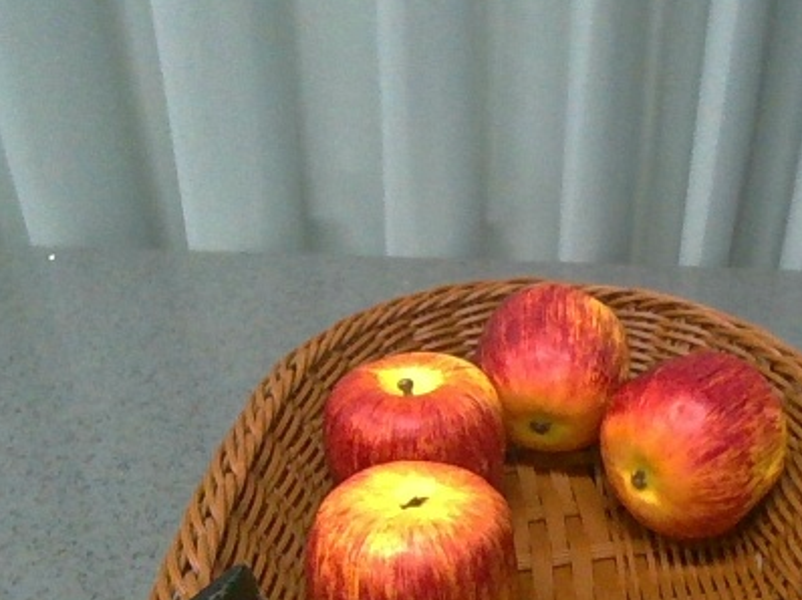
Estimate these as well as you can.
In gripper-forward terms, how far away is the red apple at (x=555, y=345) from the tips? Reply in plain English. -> The approach-axis offset between the TCP and the red apple at (x=555, y=345) is 0.23 m.
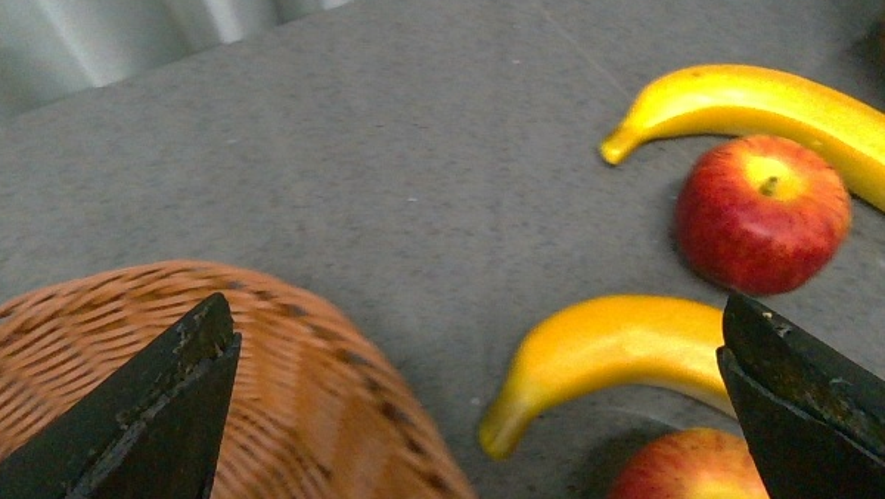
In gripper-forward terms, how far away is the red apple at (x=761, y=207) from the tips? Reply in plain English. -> The approach-axis offset between the TCP and the red apple at (x=761, y=207) is 0.13 m.
